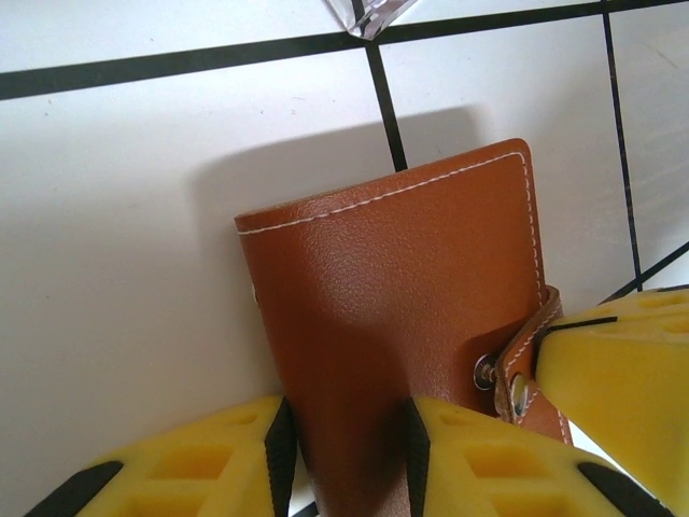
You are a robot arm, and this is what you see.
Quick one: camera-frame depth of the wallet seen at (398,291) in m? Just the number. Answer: 0.086
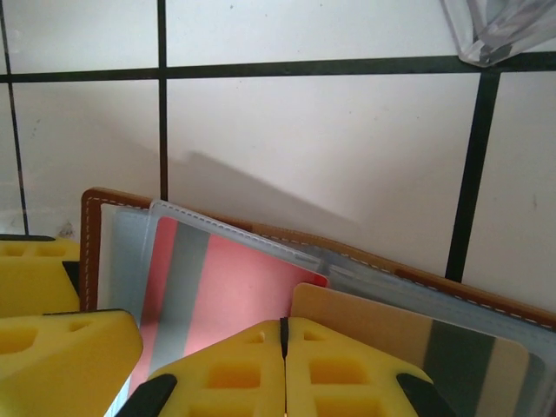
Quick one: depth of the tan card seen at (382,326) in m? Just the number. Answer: 0.084
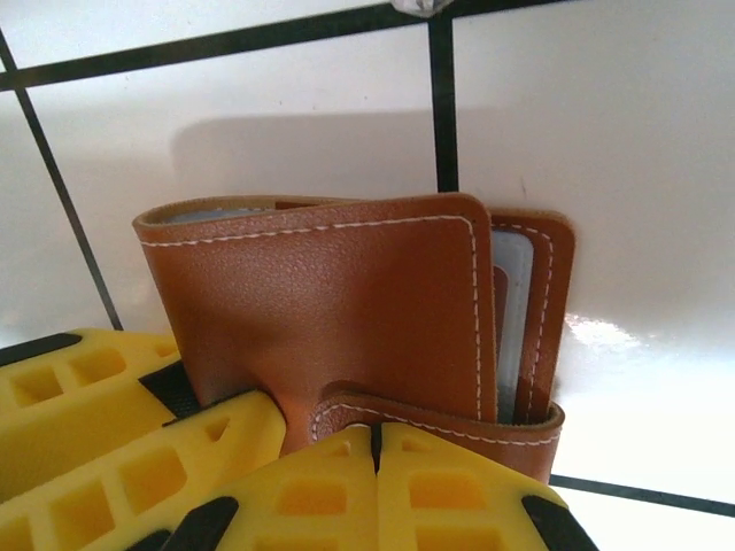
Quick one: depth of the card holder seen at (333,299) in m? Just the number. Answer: 0.080
